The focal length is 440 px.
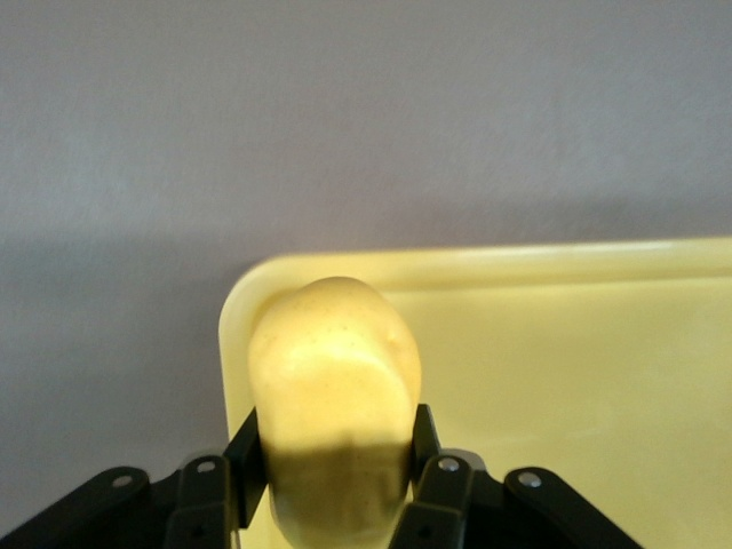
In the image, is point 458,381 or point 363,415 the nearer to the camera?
point 363,415

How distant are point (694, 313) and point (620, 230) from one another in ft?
0.211

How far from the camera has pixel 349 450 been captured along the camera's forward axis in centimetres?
13.1

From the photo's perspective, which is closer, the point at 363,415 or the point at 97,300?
the point at 363,415

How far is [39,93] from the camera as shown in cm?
21.9

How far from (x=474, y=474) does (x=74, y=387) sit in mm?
230

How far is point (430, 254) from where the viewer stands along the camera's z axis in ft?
0.690

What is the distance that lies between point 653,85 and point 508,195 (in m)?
0.091

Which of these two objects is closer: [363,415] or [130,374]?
[363,415]

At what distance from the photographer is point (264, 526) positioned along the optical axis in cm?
24.2

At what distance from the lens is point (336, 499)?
0.133 metres

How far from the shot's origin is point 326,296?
5.37 inches

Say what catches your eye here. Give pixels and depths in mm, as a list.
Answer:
- potato (331, 400): 128 mm

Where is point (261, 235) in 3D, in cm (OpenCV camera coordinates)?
(-5.7, -2.3, 23.2)

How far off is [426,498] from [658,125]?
228mm

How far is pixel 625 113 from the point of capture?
0.744ft

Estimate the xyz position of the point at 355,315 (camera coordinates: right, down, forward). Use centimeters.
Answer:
(-0.4, 1.1, 13.3)

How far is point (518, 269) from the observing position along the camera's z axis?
0.716ft
